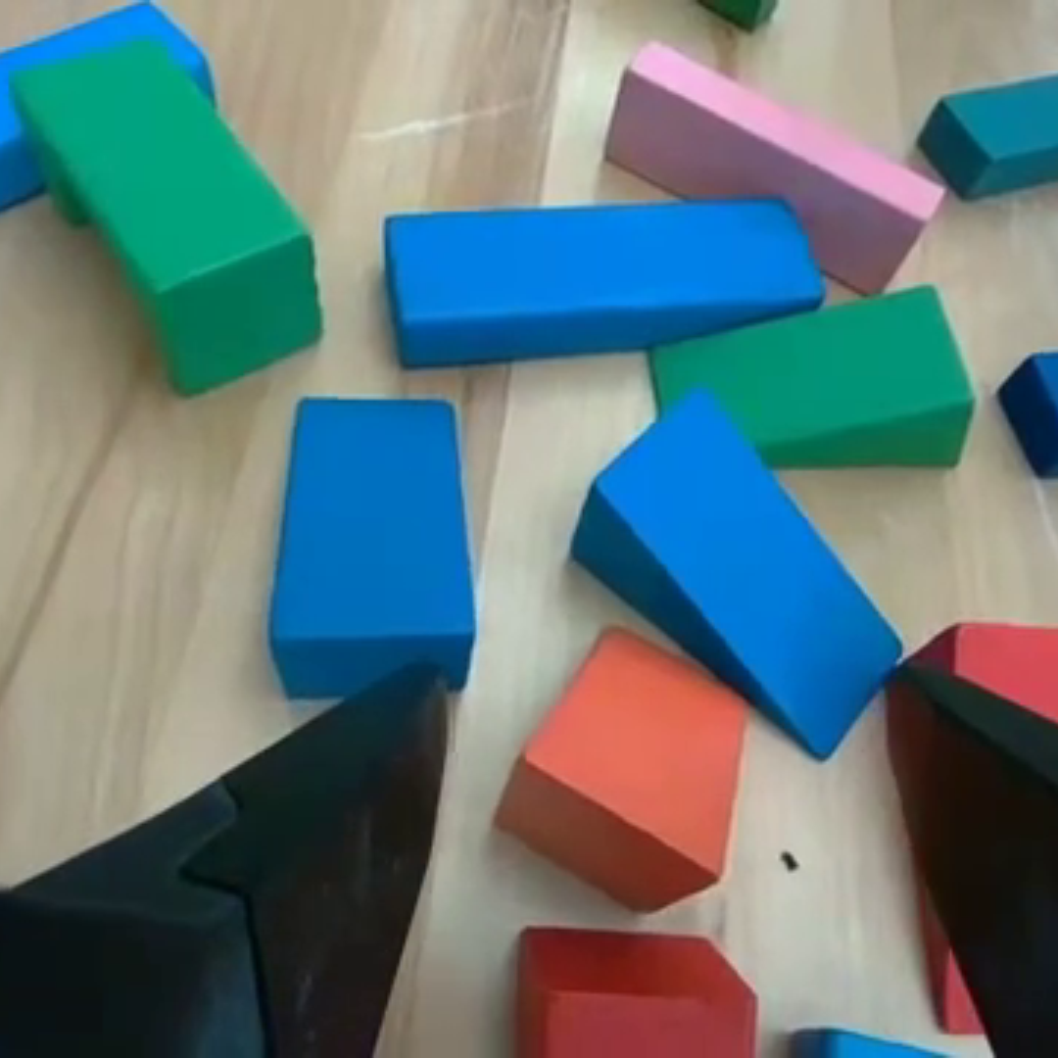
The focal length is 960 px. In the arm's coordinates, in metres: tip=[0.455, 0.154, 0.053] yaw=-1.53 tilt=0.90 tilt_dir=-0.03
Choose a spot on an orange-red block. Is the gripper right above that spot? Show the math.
Orange-red block: pixel (630, 771)
Where the gripper would land: (640, 755)
Gap right in the picture ~ -0.001 m
Gap up in the picture ~ -0.003 m
Picture right, in the arm's axes = (cos(yaw), sin(yaw)) = (cos(-1.53), sin(-1.53)) = (0.041, -0.999)
Picture up, in the arm's axes = (-sin(yaw), cos(yaw)) = (0.999, 0.041)
Move = gap right * picture right + gap up * picture up = -0.001 * (0.041, -0.999) + (-0.003) * (0.999, 0.041) = (-0.003, 0.001) m
Goal = tip + move = (0.455, 0.154) + (-0.003, 0.001) = (0.452, 0.155) m
Length of the move = sqrt((-0.003)**2 + 0.001**2) = 0.003 m
Lined up (within 0.02 m)? 0.003 < 0.02, so yes
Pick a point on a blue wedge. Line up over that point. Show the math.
Blue wedge: pixel (736, 574)
Where the gripper would land: (640, 755)
Gap right in the picture ~ 0.020 m
Gap up in the picture ~ 0.037 m
Picture right, in the arm's axes = (cos(yaw), sin(yaw)) = (cos(-1.53), sin(-1.53)) = (0.041, -0.999)
Picture up, in the arm's axes = (-sin(yaw), cos(yaw)) = (0.999, 0.041)
Move = gap right * picture right + gap up * picture up = 0.020 * (0.041, -0.999) + 0.037 * (0.999, 0.041) = (0.038, -0.018) m
Goal = tip + move = (0.455, 0.154) + (0.038, -0.018) = (0.493, 0.136) m
Length of the move = sqrt(0.038**2 + (-0.018)**2) = 0.042 m
Lined up to begin with (within 0.02 m)? 0.042 >= 0.02, so no
